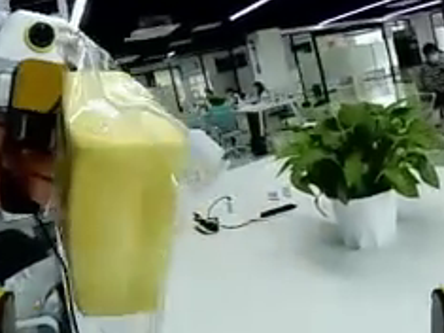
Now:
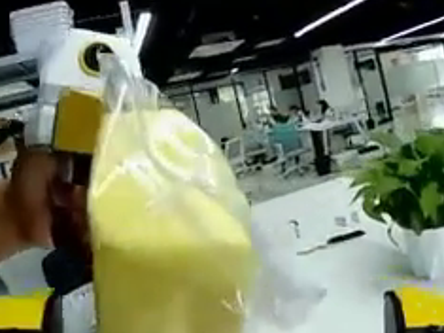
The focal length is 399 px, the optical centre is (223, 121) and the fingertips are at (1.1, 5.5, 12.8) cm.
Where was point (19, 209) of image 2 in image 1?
out of view
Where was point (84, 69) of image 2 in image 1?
[29, 45]
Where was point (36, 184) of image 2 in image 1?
out of view
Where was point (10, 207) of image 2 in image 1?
out of view
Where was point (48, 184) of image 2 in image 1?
out of view
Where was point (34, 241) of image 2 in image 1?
out of view
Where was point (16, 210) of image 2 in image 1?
out of view
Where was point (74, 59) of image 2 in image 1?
[21, 36]
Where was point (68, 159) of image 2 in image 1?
[22, 120]
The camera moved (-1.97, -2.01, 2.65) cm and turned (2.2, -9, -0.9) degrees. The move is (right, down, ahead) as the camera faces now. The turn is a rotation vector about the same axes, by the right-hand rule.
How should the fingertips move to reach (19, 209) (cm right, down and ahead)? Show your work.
Match in image 1: out of view, so can't triangulate
Depth ≈ 27.9 cm
Right of the camera ≈ -16.1 cm
Down from the camera ≈ 6.9 cm
Offset = (right, down, depth) − fingertips = (-16.1, 6.9, 27.9) − (1.1, 5.5, 12.8) = (-17.2, 1.4, 15.1) cm
If I closed now, would that point be between the fingertips? no
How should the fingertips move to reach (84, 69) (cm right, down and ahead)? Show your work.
Match in image 1: (29, 45)
Lens distortion: too large to triangulate
Depth ≈ 26.2 cm
Right of the camera ≈ -9.7 cm
Down from the camera ≈ -3.6 cm
Offset = (right, down, depth) − fingertips = (-9.7, -3.6, 26.2) − (1.1, 5.5, 12.8) = (-10.8, -9.1, 13.4) cm
If I closed now, would that point be between the fingertips? no
